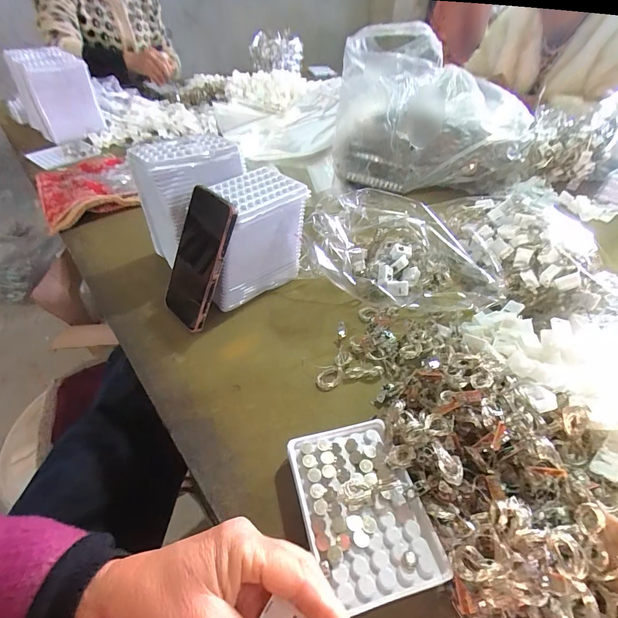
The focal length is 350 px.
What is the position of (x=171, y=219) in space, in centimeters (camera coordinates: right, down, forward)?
(-17.7, -11.5, 45.2)

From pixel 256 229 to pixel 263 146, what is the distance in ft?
1.771

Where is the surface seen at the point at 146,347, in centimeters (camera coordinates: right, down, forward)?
(-20.1, 4.8, 43.5)

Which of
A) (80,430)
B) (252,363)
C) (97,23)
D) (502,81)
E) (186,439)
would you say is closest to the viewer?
(186,439)

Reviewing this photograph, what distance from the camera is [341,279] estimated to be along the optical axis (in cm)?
47.7

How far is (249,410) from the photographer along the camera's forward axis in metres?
0.374

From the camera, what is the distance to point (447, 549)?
264 millimetres

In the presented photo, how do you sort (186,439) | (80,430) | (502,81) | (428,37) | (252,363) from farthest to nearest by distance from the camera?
(502,81)
(428,37)
(80,430)
(252,363)
(186,439)

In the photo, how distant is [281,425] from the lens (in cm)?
36.2

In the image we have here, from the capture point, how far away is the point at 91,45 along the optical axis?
52.03 inches

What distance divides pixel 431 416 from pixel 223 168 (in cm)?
37.8

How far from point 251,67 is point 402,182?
0.886m

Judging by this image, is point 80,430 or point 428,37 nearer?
point 80,430

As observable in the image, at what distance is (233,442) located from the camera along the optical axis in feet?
1.140

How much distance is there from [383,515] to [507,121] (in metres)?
0.752

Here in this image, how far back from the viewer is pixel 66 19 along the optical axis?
44.66 inches

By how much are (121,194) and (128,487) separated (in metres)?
0.497

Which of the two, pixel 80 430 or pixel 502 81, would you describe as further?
pixel 502 81

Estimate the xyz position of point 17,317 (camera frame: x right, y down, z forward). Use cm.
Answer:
(-113.7, 3.3, 137.2)

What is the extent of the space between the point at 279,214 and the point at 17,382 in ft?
4.275

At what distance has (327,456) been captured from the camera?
0.313 m

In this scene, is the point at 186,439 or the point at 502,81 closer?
the point at 186,439

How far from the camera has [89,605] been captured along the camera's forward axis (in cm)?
19.1
